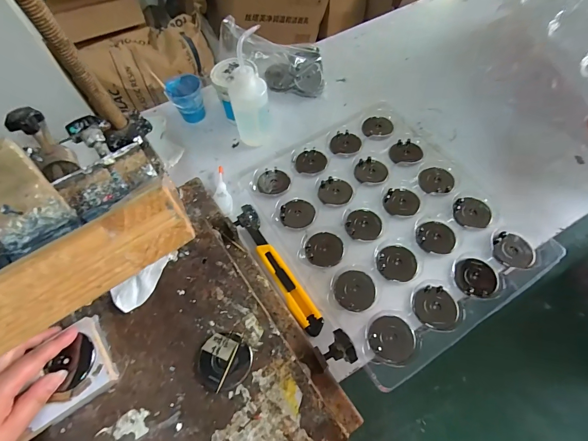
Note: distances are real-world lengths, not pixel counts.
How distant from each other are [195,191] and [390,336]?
34.6 centimetres

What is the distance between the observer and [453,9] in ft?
2.483

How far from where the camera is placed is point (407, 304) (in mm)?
415

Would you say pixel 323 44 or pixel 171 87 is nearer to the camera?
pixel 171 87

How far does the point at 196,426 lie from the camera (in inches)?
12.22

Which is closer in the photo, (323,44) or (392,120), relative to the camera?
(392,120)

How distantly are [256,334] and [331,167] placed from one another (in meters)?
0.304

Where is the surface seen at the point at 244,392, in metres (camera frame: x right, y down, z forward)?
(-0.051, 0.175, 0.323)

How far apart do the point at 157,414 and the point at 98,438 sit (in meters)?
0.058

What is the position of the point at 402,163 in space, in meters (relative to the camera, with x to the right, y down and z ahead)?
(0.184, -0.097, 0.537)

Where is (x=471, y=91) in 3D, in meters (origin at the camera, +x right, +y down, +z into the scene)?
(0.337, -0.243, 0.599)

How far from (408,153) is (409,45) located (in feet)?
1.066

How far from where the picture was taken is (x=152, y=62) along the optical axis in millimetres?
1378

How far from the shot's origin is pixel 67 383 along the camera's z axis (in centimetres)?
31.9

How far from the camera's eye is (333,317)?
415 mm

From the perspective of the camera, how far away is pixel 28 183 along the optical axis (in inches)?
10.80

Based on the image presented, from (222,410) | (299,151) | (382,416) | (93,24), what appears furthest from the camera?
(93,24)

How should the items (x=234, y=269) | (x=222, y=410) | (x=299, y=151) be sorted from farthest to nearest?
(x=299, y=151) → (x=234, y=269) → (x=222, y=410)

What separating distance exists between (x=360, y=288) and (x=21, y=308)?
0.375m

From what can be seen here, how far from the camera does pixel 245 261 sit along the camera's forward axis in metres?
0.431

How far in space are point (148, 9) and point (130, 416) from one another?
1878 millimetres

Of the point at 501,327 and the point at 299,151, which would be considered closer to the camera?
the point at 299,151

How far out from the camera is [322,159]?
0.549 m
